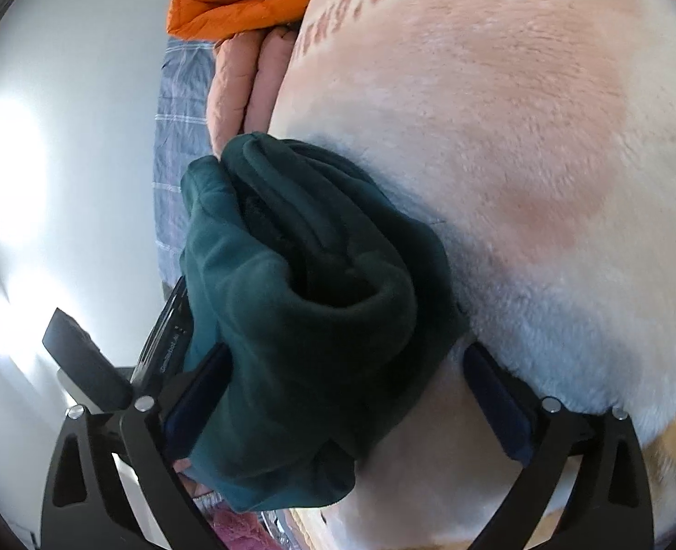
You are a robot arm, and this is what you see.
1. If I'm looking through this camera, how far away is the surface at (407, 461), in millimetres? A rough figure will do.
Estimated at 127 mm.
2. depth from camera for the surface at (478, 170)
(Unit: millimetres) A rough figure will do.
The depth is 78 mm.
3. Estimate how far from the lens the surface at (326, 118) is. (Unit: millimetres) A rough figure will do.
Around 166 mm.
